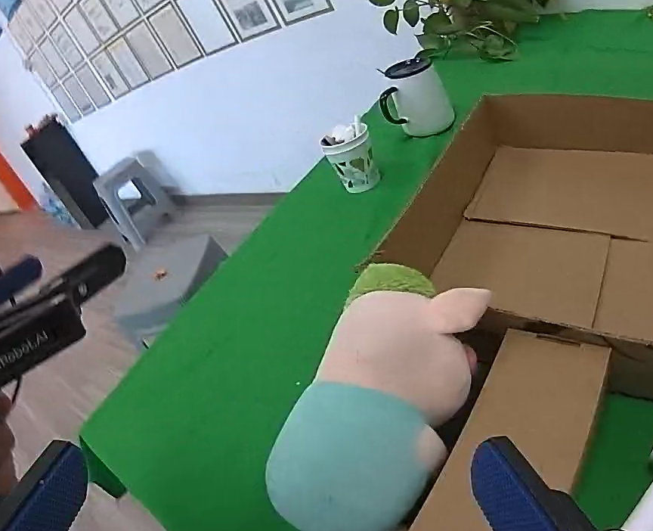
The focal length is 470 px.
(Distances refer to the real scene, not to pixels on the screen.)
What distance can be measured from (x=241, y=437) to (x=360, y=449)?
18.1 cm

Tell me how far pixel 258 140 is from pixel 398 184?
1.727 m

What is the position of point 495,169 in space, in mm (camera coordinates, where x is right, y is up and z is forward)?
(225, 130, 581)

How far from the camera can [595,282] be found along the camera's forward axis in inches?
15.33

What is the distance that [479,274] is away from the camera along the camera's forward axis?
45.5cm

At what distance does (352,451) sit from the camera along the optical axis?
265mm

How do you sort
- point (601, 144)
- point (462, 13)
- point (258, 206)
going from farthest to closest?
point (258, 206) > point (462, 13) > point (601, 144)

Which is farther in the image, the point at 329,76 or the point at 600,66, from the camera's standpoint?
the point at 329,76

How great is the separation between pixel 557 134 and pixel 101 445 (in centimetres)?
68.2

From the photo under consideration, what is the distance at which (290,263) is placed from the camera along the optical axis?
59.8 centimetres

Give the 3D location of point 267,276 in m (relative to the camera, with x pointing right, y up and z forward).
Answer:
(-0.075, -0.014, 0.596)

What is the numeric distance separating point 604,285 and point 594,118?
0.244 meters

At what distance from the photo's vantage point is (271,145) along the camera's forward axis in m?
2.218

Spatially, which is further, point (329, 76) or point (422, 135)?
point (329, 76)

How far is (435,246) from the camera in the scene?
489 mm

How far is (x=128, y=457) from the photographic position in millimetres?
433

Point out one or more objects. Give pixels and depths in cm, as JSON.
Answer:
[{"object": "plush pig", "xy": [368, 411], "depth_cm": 27.4}]

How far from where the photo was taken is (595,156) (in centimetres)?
52.4
